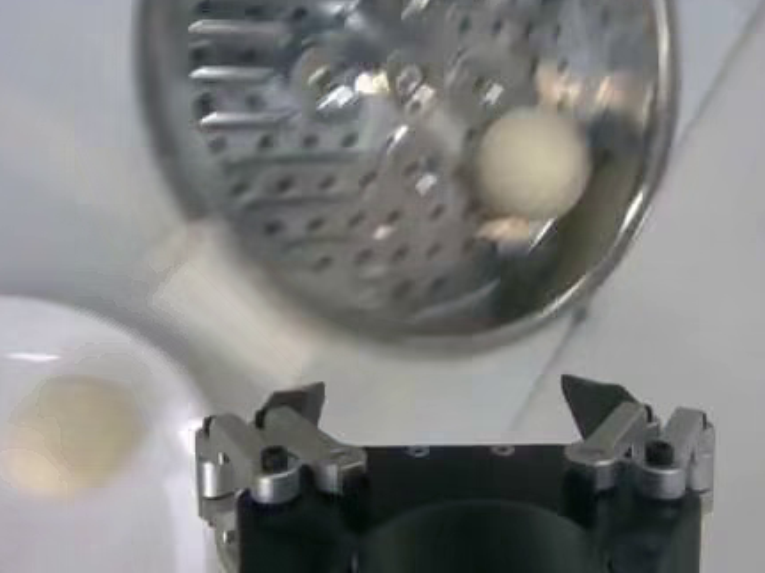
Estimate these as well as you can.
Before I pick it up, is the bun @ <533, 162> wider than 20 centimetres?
Nope.
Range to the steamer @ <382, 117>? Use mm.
Approx. 343 millimetres.
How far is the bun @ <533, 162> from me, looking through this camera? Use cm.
Approx. 36.4 centimetres.
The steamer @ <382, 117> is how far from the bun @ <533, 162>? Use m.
Approx. 0.097 metres.
